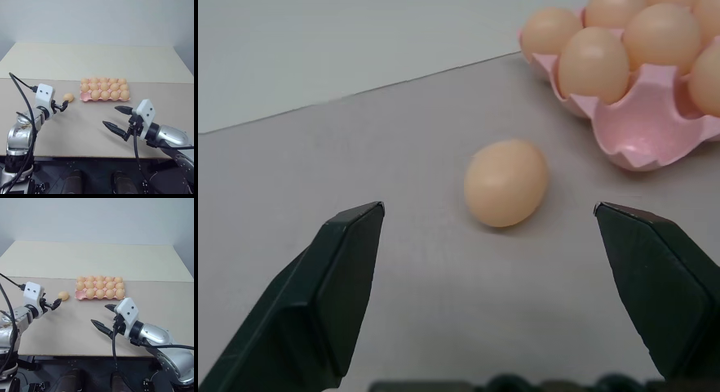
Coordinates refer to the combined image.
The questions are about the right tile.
Q: how far away is the loose egg at (507, 182) from the camera in this shot
I need it in cm.
A: 14.7
Q: Can you tell whether the loose egg at (507, 182) is broader than 2cm?
A: yes
